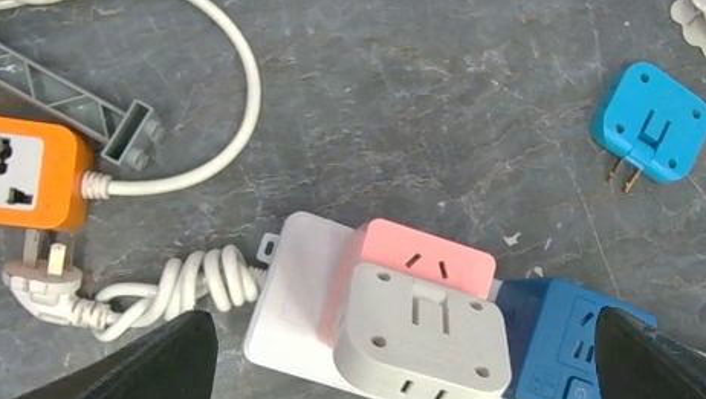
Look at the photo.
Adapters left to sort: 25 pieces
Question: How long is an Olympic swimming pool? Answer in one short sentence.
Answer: An Olympic swimming pool is 50 metres long.

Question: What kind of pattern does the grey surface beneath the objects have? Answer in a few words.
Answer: Marble-like pale veins

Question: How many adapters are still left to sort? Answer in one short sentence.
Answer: There are 25 pieces left to sort.

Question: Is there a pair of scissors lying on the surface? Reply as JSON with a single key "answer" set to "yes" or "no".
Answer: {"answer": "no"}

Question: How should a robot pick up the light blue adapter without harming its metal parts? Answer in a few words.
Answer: Grip the body, not the prongs

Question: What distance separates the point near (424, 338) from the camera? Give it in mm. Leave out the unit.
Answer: 237

